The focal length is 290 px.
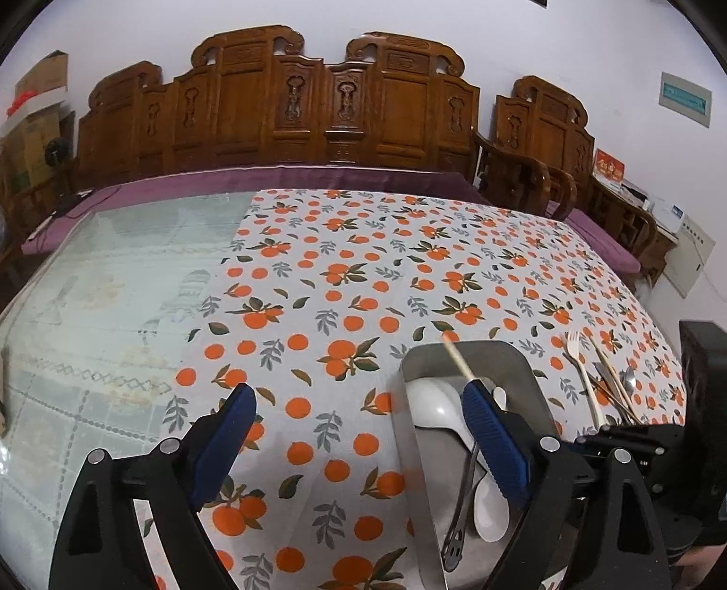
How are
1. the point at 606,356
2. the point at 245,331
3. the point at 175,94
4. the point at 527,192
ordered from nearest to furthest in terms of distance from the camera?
1. the point at 245,331
2. the point at 606,356
3. the point at 527,192
4. the point at 175,94

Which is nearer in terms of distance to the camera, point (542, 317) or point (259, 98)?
point (542, 317)

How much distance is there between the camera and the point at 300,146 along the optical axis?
42.96 inches

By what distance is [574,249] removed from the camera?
1.852ft

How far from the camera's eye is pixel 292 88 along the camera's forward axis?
0.974 m

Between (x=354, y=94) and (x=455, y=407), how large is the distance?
4.052ft

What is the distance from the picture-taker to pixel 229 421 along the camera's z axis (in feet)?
0.283

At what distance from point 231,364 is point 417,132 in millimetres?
1206

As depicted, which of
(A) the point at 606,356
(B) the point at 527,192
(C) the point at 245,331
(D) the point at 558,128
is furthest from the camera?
(D) the point at 558,128

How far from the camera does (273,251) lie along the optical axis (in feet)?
1.333

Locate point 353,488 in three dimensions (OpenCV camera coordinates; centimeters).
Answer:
(-0.7, 14.6, 18.5)

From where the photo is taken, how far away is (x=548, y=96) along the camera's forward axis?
0.996 m

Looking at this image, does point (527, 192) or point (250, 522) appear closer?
point (250, 522)

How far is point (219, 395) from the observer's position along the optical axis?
230 mm

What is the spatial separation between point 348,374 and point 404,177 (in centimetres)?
95.9

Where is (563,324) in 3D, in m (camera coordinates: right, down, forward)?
(0.296, 0.040, 0.354)

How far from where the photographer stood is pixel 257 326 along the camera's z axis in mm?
295

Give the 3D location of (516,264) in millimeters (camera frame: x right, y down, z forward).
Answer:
(267, -56, 459)

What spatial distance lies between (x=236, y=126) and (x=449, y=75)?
0.960 meters

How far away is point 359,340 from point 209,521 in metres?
0.226

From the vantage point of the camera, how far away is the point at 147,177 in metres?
1.038

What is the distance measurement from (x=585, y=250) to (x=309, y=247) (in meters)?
0.672

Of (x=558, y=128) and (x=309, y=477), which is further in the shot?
(x=558, y=128)
